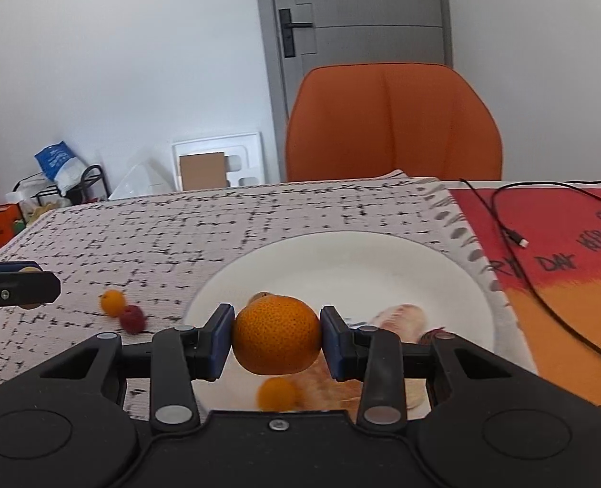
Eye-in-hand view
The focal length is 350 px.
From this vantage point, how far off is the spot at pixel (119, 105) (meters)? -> Roughly 1.603 m from the viewpoint.
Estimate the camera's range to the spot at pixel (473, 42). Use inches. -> Depth: 46.2 in.
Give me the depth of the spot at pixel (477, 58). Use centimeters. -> Its depth is about 117.8 cm.
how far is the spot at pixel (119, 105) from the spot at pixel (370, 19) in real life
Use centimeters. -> Looks like 133.6 cm.
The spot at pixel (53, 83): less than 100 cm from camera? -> nope
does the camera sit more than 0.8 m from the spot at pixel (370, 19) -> yep
